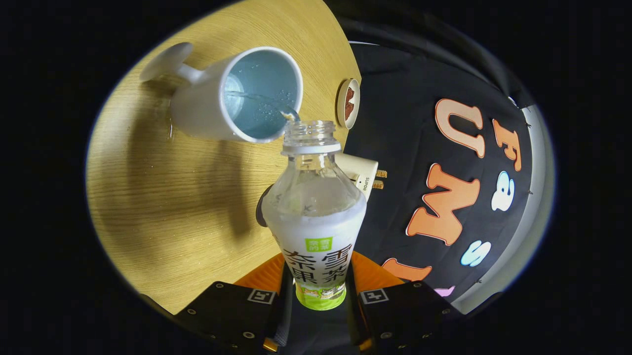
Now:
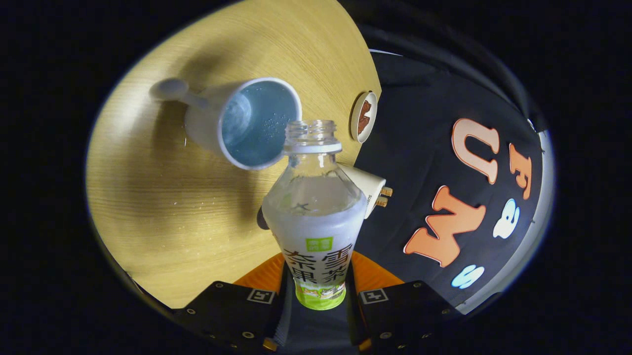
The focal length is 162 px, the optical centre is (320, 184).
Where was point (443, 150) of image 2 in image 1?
[429, 129]
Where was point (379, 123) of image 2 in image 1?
[363, 108]
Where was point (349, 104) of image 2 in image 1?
[334, 91]
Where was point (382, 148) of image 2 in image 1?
[369, 133]
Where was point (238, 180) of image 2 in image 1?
[232, 173]
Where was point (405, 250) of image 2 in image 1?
[407, 232]
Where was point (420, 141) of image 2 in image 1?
[405, 123]
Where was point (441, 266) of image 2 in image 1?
[447, 245]
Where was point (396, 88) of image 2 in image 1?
[375, 75]
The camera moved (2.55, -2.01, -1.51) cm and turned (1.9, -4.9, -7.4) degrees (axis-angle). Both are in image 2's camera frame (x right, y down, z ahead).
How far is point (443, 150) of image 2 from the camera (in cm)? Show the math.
Same point in image 1: (429, 129)
Lens distortion: too large to triangulate
Depth ≈ 52.5 cm
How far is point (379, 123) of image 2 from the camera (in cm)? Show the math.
Same point in image 1: (363, 108)
Lens distortion: too large to triangulate
Depth ≈ 66.0 cm
